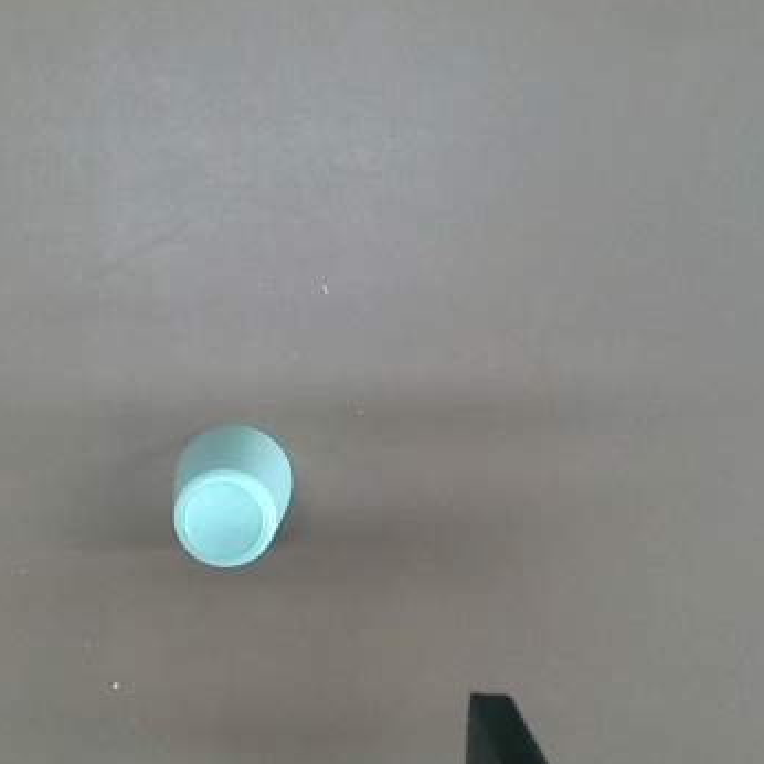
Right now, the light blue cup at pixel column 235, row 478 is 29.6 cm from the gripper tips.
